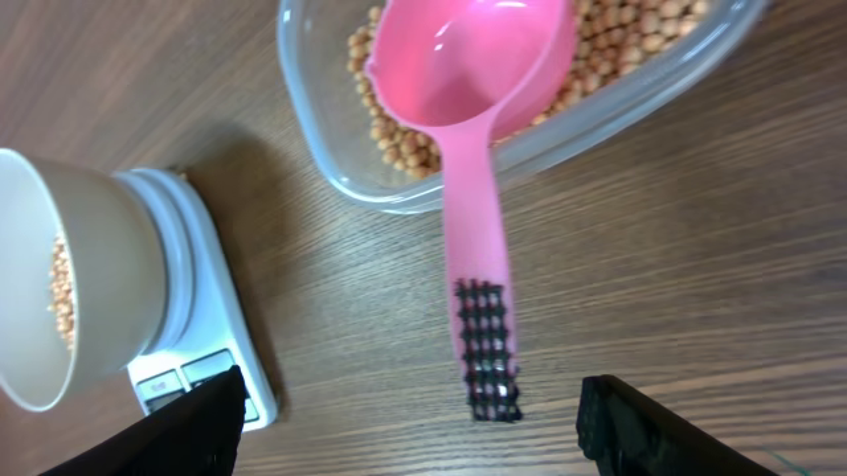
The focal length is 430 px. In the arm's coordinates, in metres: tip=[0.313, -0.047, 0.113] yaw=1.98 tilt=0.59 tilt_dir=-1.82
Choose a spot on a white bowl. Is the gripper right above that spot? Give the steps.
White bowl: pixel (66, 200)
Where the gripper would land: (478, 345)
Gap right in the image ≈ -0.246 m
Gap up in the image ≈ 0.043 m
Image right, in the arm's axes = (cos(yaw), sin(yaw)) = (cos(1.98), sin(1.98)) = (-0.398, 0.917)
Image up, in the arm's axes = (-sin(yaw), cos(yaw)) = (-0.917, -0.398)
Move = gap right × image right + gap up × image up = -0.246 × (-0.398, 0.917) + 0.043 × (-0.917, -0.398) = (0.058, -0.243) m
Target = tip + move = (0.313, -0.047) + (0.058, -0.243) = (0.371, -0.290) m
Distance to move = √(0.058² + (-0.243)²) = 0.250 m
Lined up (within 0.02 m)? 0.250 ≥ 0.02, so no
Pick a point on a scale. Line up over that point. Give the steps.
Scale: pixel (201, 344)
Where the gripper would land: (478, 345)
Gap right in the image ≈ -0.238 m
Gap up in the image ≈ -0.062 m
Image right, in the arm's axes = (cos(yaw), sin(yaw)) = (cos(1.98), sin(1.98)) = (-0.398, 0.917)
Image up, in the arm's axes = (-sin(yaw), cos(yaw)) = (-0.917, -0.398)
Move = gap right × image right + gap up × image up = -0.238 × (-0.398, 0.917) + (-0.062) × (-0.917, -0.398) = (0.152, -0.194) m
Target = tip + move = (0.313, -0.047) + (0.152, -0.194) = (0.465, -0.241) m
Distance to move = √(0.152² + (-0.194)²) = 0.246 m
Lined up before moving (within 0.02 m)? 0.246 ≥ 0.02, so no
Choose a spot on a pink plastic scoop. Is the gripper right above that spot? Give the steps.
Pink plastic scoop: pixel (469, 65)
Where the gripper would land: (478, 345)
Gap right in the image ≈ -0.022 m
Gap up in the image ≈ 0.096 m
Image right, in the arm's axes = (cos(yaw), sin(yaw)) = (cos(1.98), sin(1.98)) = (-0.398, 0.917)
Image up, in the arm's axes = (-sin(yaw), cos(yaw)) = (-0.917, -0.398)
Move = gap right × image right + gap up × image up = -0.022 × (-0.398, 0.917) + 0.096 × (-0.917, -0.398) = (-0.079, -0.058) m
Target = tip + move = (0.313, -0.047) + (-0.079, -0.058) = (0.234, -0.105) m
Distance to move = √((-0.079)² + (-0.058)²) = 0.098 m
Lined up (within 0.02 m)? 0.098 ≥ 0.02, so no
